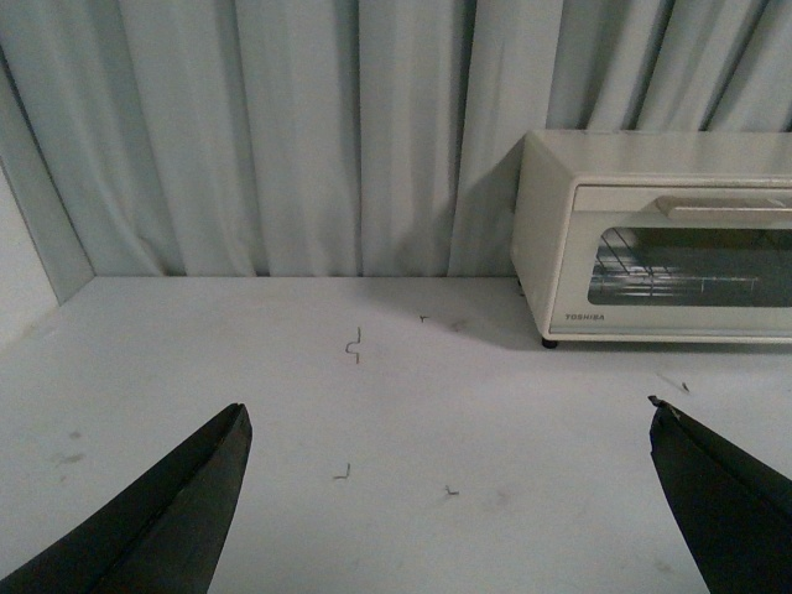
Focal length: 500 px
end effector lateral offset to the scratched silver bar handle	23.5 centimetres to the right
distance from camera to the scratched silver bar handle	41.8 centimetres
